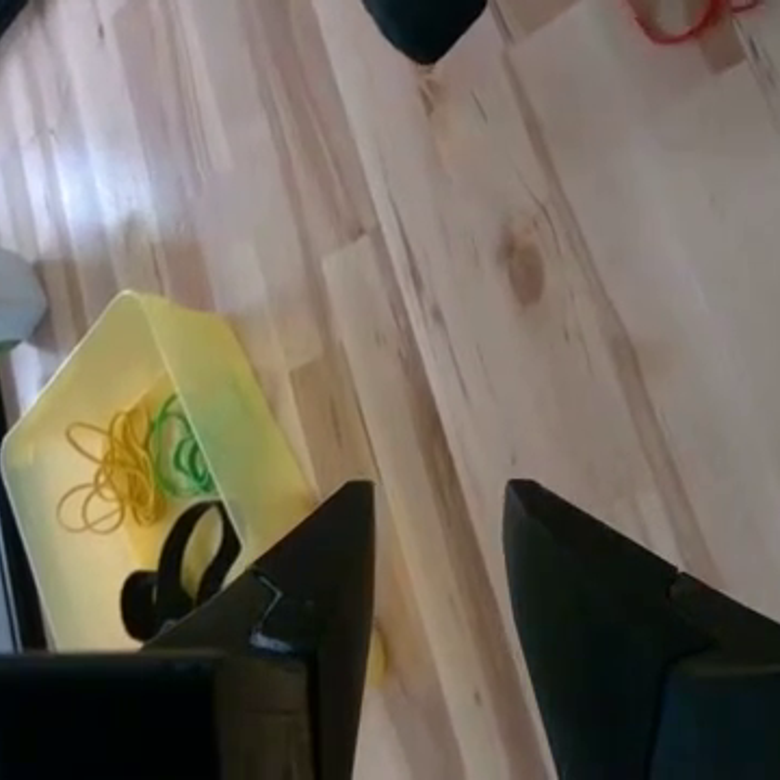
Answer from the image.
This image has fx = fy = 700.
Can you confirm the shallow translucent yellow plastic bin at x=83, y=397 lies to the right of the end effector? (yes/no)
no
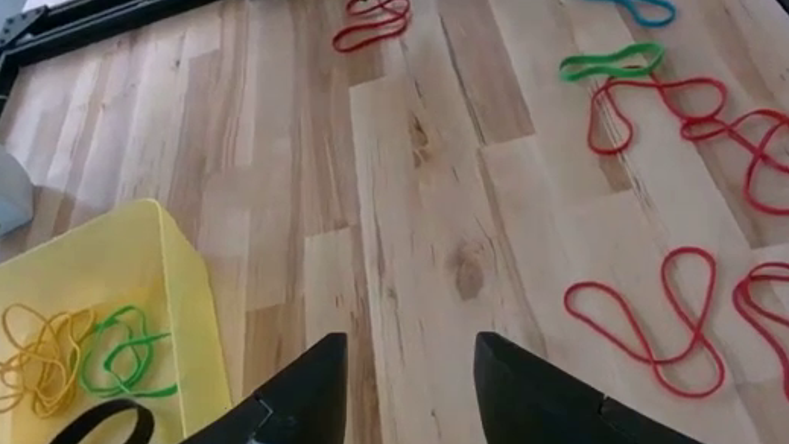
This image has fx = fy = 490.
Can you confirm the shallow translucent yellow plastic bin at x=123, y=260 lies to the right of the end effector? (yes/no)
no
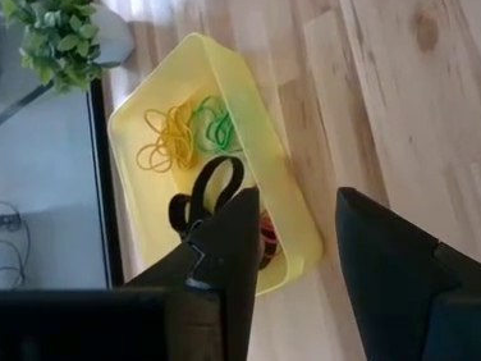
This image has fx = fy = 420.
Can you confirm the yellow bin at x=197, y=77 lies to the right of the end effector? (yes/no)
no
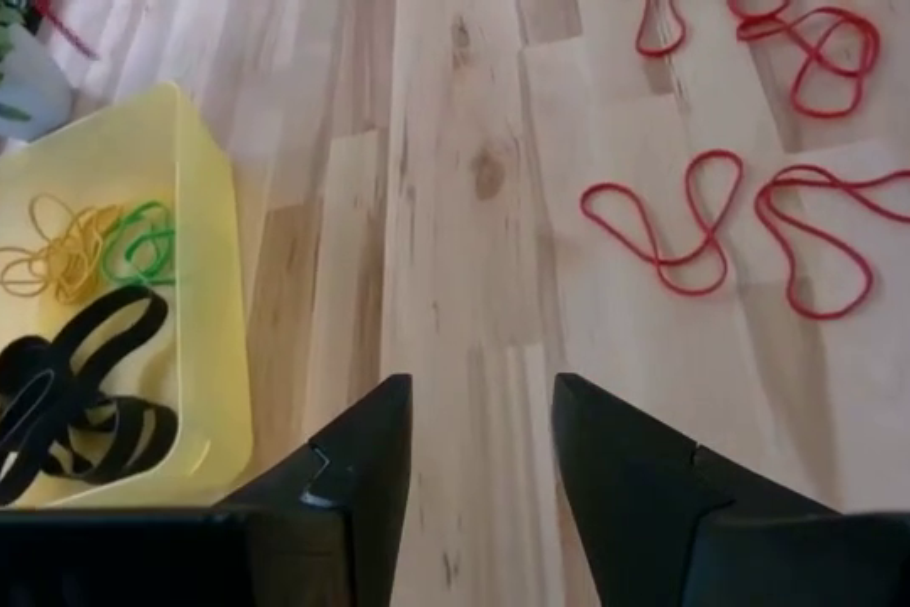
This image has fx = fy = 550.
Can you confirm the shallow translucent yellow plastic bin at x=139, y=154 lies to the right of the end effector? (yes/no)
no
